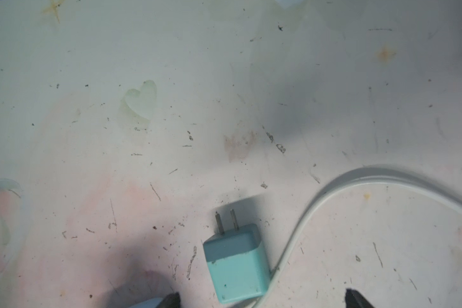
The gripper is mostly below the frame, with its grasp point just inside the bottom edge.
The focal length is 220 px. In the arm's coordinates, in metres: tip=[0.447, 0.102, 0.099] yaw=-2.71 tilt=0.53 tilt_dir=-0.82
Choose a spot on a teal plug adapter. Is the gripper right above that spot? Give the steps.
Teal plug adapter: at (237, 265)
Where the gripper would land: (276, 248)
Offset right in the image ≈ -0.027 m
Offset up in the image ≈ -0.006 m
Image right, in the arm's axes = (cos(yaw), sin(yaw)) = (cos(-2.71), sin(-2.71)) = (-0.908, -0.418)
Image up, in the arm's axes = (-sin(yaw), cos(yaw)) = (0.418, -0.908)
Move = offset right * image right + offset up * image up = -0.027 * (-0.908, -0.418) + (-0.006) * (0.418, -0.908) = (0.022, 0.017) m
New position = tip + move = (0.447, 0.102) + (0.022, 0.017) = (0.469, 0.119) m
Length of the move = sqrt(0.022^2 + 0.017^2) = 0.028 m
Lined up (within 0.02 m)? 0.028 >= 0.02, so no
